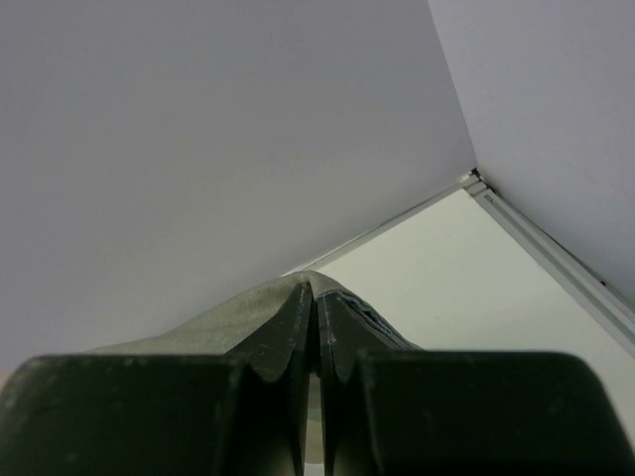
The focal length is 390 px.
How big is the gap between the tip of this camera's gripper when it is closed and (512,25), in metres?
0.445

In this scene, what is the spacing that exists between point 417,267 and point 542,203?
226mm

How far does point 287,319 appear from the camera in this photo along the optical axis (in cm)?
10.4

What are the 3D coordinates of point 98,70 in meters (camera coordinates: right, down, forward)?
(-0.310, -0.239, 0.557)

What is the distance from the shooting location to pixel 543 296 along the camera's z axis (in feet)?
1.847

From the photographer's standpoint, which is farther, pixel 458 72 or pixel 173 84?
pixel 458 72

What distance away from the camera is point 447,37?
1.968 feet

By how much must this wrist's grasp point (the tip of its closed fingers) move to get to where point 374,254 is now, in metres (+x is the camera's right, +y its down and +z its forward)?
(0.121, 0.015, 0.636)

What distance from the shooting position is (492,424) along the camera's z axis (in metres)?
0.030

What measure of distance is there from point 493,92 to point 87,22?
0.572 m

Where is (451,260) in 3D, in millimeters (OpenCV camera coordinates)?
(241, 42, 682)

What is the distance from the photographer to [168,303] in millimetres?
868

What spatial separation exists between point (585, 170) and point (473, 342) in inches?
10.73

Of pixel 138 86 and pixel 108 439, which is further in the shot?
pixel 138 86

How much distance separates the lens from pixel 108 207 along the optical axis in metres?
0.694

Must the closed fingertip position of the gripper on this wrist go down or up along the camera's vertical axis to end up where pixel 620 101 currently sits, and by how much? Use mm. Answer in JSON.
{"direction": "up", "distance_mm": 144}

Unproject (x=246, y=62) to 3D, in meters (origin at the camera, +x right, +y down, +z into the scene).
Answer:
(-0.103, -0.265, 0.594)

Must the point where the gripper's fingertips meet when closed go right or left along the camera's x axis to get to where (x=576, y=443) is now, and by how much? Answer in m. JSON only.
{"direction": "right", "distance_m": 0.020}

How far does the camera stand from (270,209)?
77.3cm

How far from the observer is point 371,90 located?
663 millimetres

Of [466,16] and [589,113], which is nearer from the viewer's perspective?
[589,113]

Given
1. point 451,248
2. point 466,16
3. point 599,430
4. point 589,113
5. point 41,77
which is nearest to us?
point 599,430

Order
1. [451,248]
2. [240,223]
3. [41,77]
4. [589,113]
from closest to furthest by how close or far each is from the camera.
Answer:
1. [589,113]
2. [41,77]
3. [451,248]
4. [240,223]

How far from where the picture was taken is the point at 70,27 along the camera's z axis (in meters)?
0.519

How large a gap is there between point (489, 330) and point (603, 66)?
1.196 ft

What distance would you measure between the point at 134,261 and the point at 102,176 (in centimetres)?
19.5

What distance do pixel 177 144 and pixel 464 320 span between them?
1.778 feet
